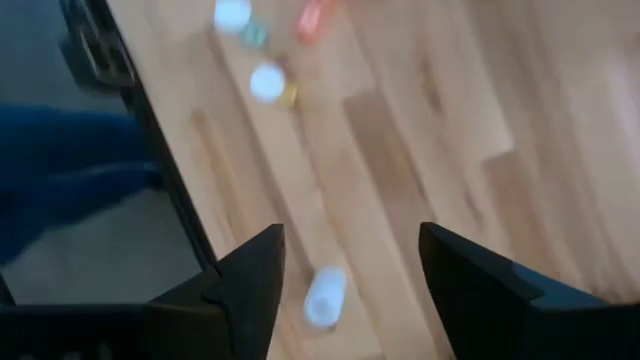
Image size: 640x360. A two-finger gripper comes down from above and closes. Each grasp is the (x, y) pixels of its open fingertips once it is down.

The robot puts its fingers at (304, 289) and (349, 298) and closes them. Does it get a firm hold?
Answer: Yes

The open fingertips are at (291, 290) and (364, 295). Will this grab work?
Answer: Yes

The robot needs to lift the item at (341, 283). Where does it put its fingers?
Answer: [[299, 285], [353, 301]]

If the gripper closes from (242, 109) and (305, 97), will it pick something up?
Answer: No

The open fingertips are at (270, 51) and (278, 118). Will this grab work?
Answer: Yes

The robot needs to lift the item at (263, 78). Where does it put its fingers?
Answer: [[259, 109], [281, 61]]

